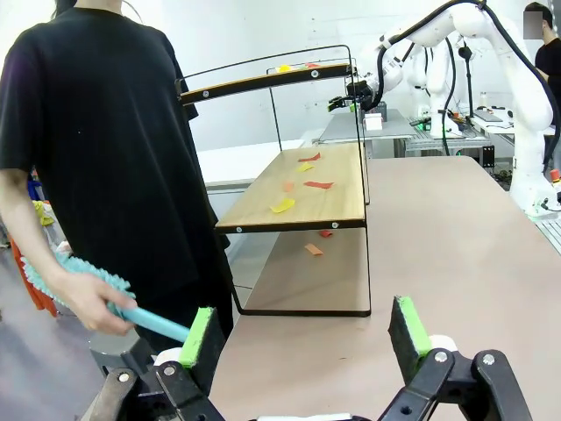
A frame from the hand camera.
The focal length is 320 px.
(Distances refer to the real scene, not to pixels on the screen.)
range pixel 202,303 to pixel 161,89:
49.6 cm
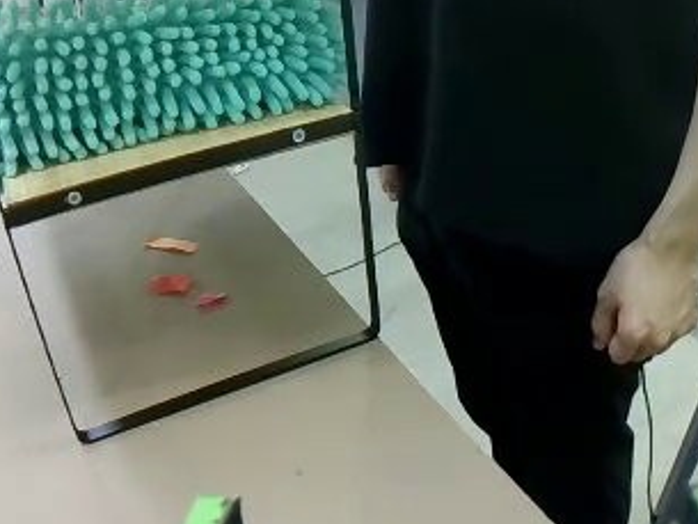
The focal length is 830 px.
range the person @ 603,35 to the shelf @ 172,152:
29.8 cm
